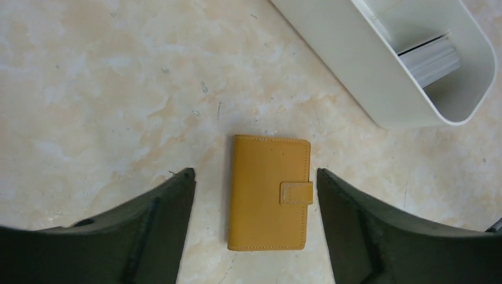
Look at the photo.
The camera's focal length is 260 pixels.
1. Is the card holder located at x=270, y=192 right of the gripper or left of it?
The answer is right.
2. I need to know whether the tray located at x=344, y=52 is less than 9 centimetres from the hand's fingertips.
No
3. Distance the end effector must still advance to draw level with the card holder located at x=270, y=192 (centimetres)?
It's 3.4 centimetres.
